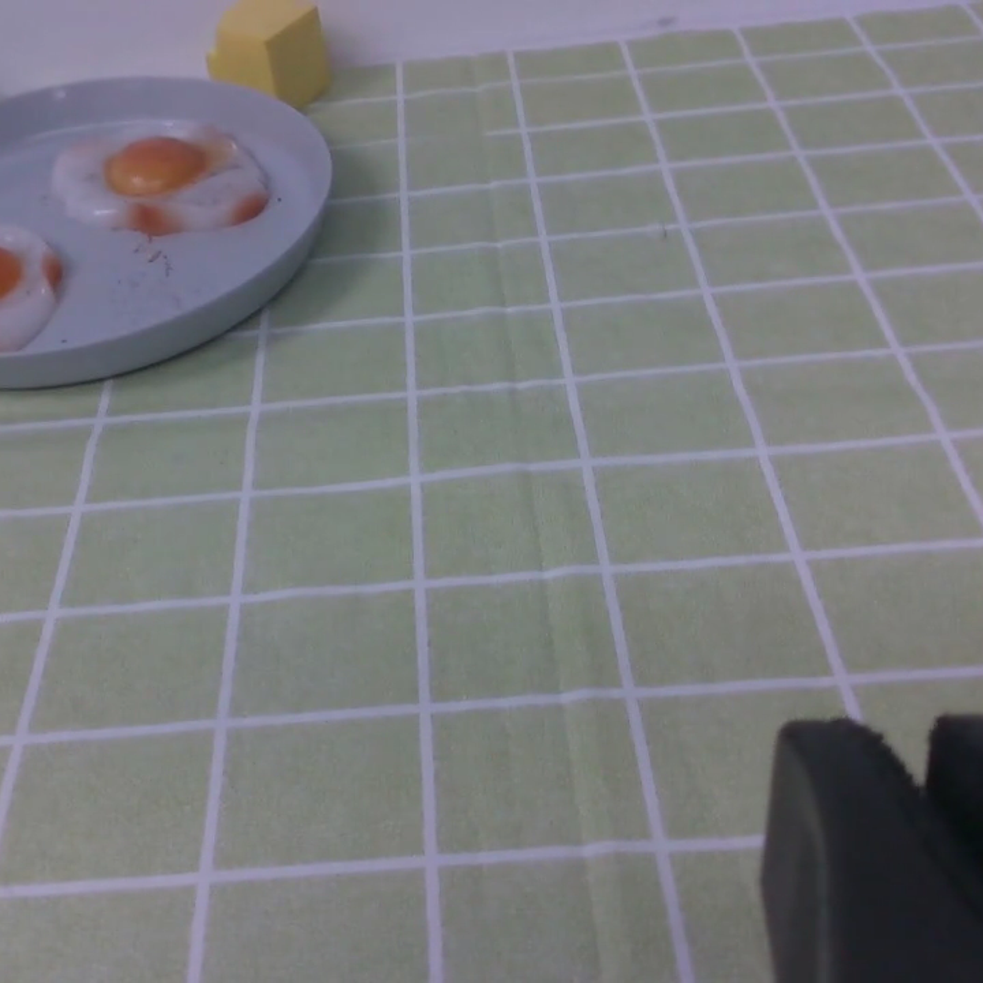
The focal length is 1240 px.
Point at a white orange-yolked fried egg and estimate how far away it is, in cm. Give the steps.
Location: (156, 179)
Edge pixels: (54, 190), (260, 166)
Span in the image = √((260 - 54)² + (190 - 166)²) = 207 px
Actual span ≈ 8.0 cm
Depth = focal length × actual span / span in the image = 1240 × 8.0 / 207 = 47.9 cm
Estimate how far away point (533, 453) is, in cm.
35.1
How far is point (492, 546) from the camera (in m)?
0.33
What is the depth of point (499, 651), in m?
0.30
